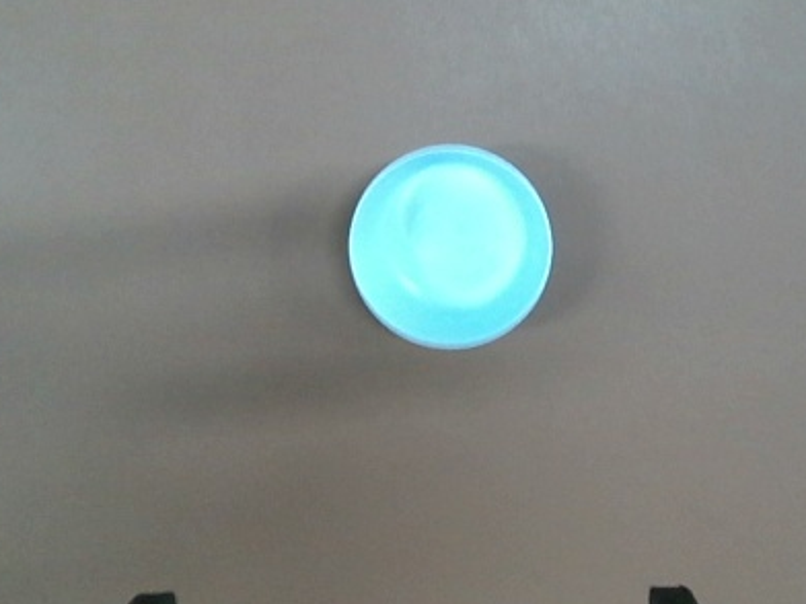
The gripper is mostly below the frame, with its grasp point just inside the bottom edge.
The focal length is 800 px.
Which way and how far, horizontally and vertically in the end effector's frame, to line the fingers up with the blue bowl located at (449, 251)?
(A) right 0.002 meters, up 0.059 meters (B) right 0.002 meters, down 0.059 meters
A
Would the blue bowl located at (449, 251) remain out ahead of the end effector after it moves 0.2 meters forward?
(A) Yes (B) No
A
